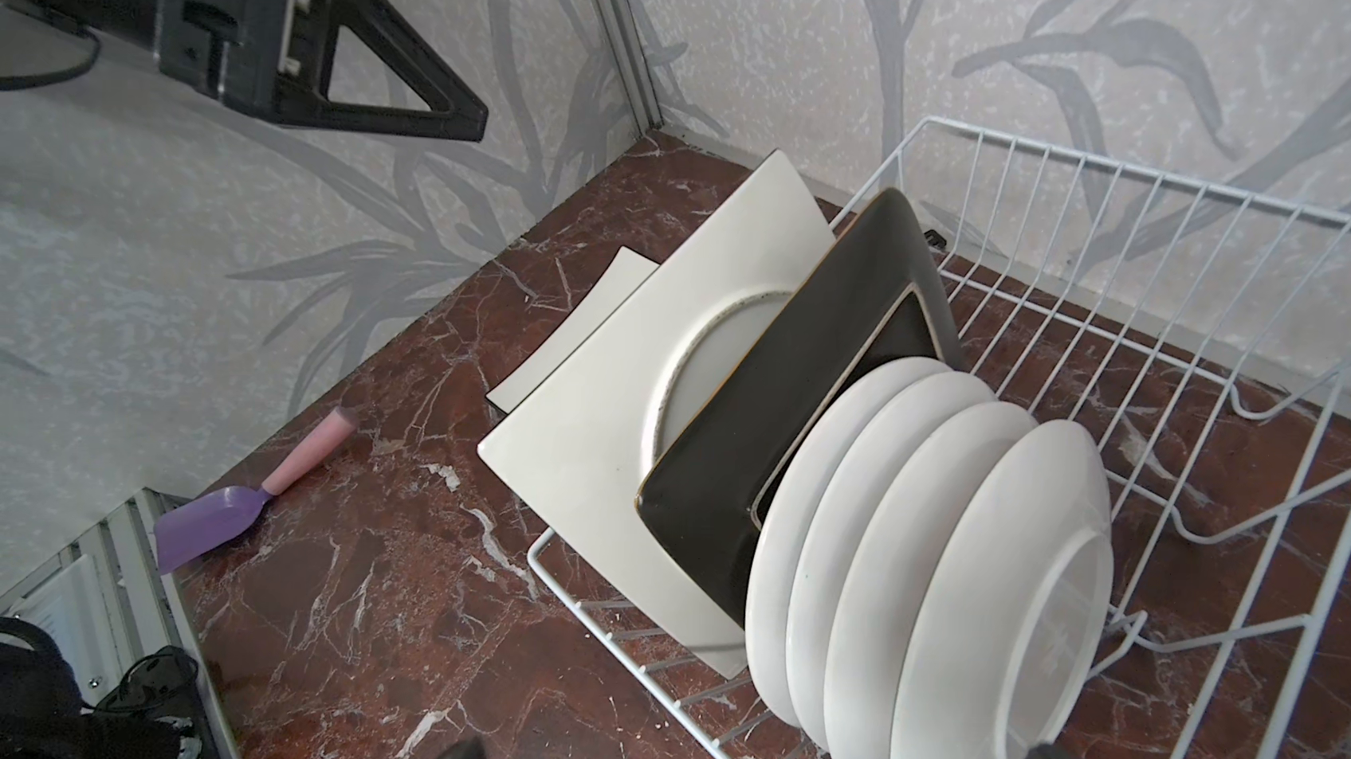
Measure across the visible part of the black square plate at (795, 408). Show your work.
Physical size ≈ 18.9 cm
Opposite edges: (675, 562), (934, 265)
Apparent size = √((934 − 675)² + (562 − 265)²) = 394 px
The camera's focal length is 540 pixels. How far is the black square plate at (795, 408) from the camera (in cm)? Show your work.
Distance from the camera = focal length × physical size / apparent size = 540 × 18.9 / 394 = 25.9 cm
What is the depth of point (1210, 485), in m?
0.377
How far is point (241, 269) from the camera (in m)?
0.548
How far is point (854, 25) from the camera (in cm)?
48.9
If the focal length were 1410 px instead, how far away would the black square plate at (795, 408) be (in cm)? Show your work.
Distance from the camera = focal length × physical size / apparent size = 1410 × 18.9 / 394 = 67.6 cm
